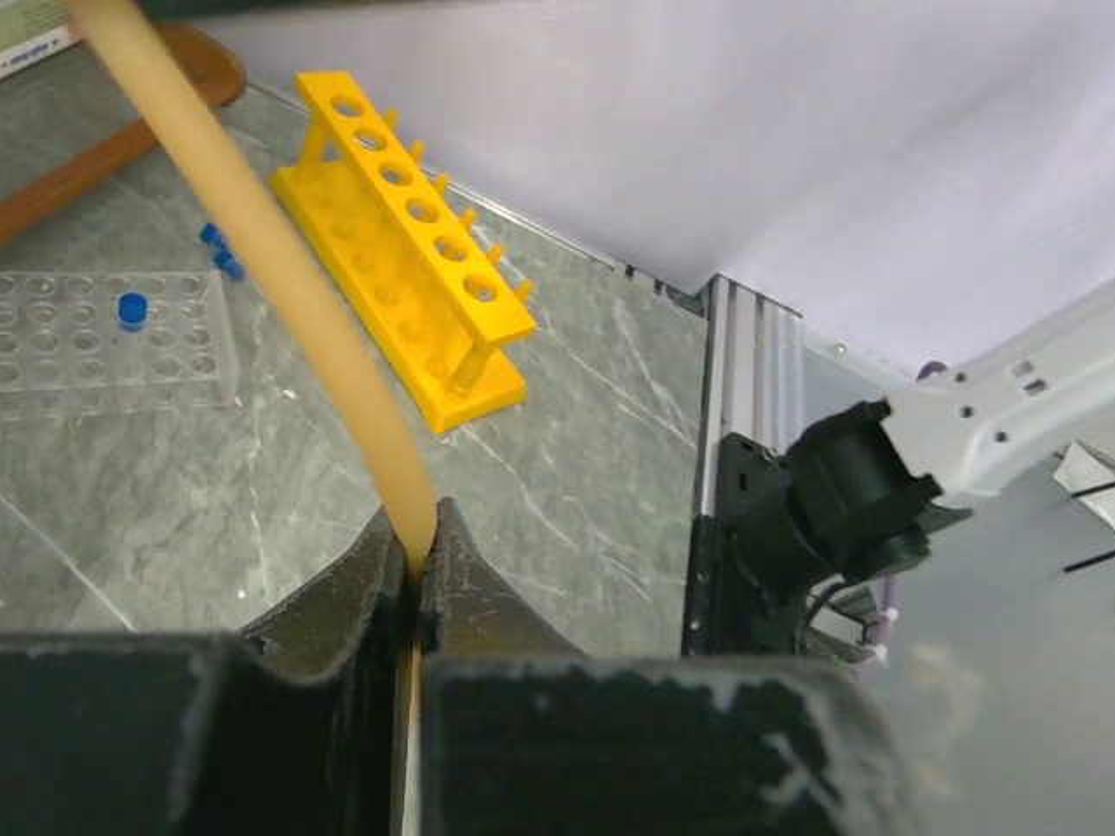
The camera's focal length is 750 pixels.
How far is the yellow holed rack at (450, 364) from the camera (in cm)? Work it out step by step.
Actual size ≈ 25.2 cm
Opposite edges: (296, 79), (510, 405)
Apparent size = √((510 − 296)² + (405 − 79)²) = 390 px
Distance = focal length × actual size ÷ apparent size = 750 × 25.2 ÷ 390 = 48.5 cm
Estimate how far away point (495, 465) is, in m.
0.483
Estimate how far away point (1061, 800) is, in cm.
50.1
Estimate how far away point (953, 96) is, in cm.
53.3
